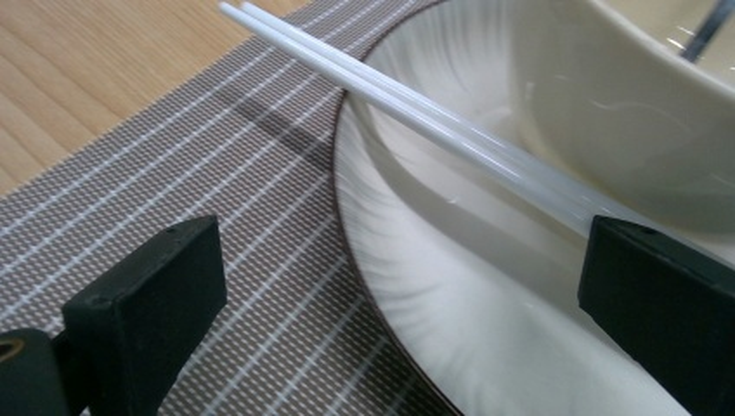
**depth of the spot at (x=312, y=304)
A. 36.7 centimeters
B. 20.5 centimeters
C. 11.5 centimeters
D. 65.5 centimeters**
C

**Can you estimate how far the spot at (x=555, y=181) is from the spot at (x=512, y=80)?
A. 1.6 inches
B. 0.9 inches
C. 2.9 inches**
A

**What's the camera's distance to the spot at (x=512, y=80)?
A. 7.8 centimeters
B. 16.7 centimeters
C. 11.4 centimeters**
C

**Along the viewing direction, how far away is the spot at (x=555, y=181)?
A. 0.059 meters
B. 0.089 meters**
B

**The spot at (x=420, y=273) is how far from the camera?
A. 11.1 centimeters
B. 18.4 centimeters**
A

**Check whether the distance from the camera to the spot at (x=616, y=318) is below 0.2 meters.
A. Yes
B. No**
A

